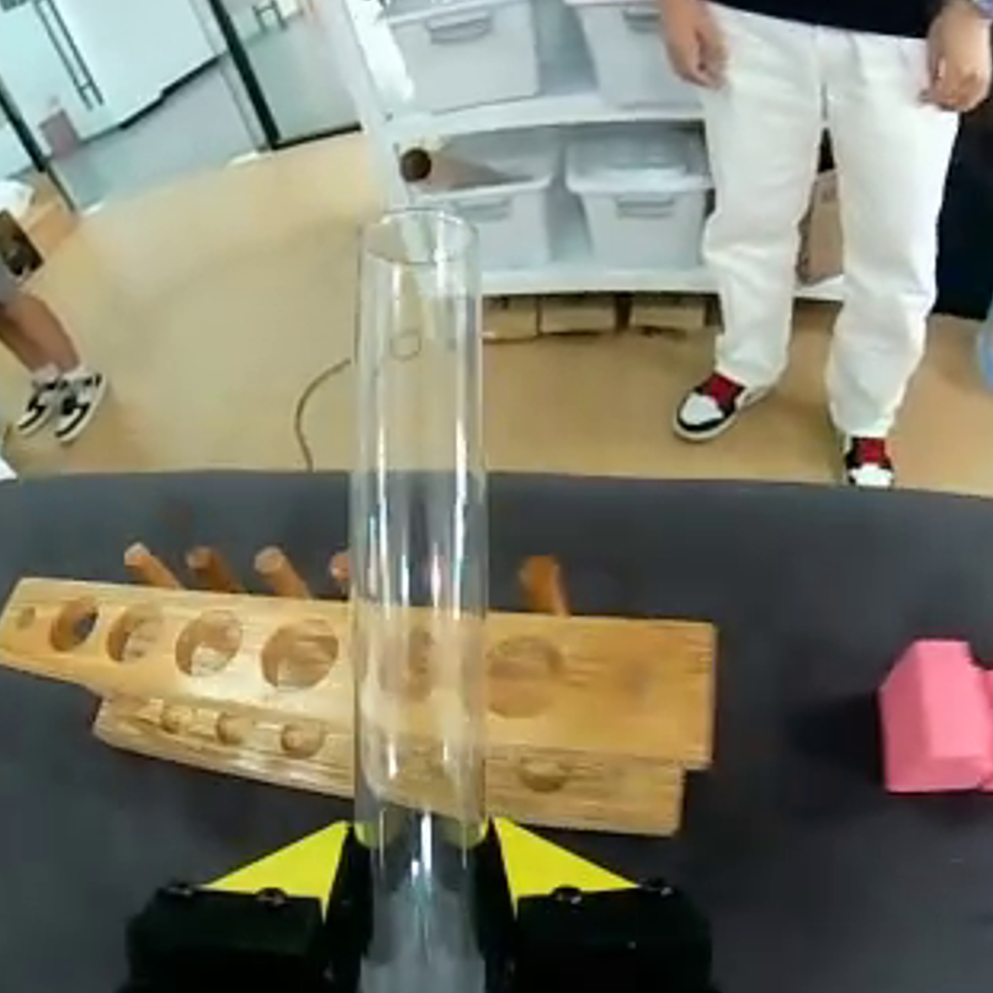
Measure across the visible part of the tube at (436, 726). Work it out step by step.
Actual span ≈ 1.9 cm
Opposite edges: (356, 726), (480, 726)
Apparent span = 480 - 356 = 124 px
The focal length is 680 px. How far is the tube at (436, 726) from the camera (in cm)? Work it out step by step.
Distance from the camera = focal length · actual span / apparent span = 680 · 1.9 / 124 = 10.4 cm
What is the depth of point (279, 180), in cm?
257.4
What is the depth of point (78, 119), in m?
3.196
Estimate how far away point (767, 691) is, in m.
0.224
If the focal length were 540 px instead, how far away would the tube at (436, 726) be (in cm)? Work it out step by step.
Distance from the camera = focal length · actual span / apparent span = 540 · 1.9 / 124 = 8.3 cm
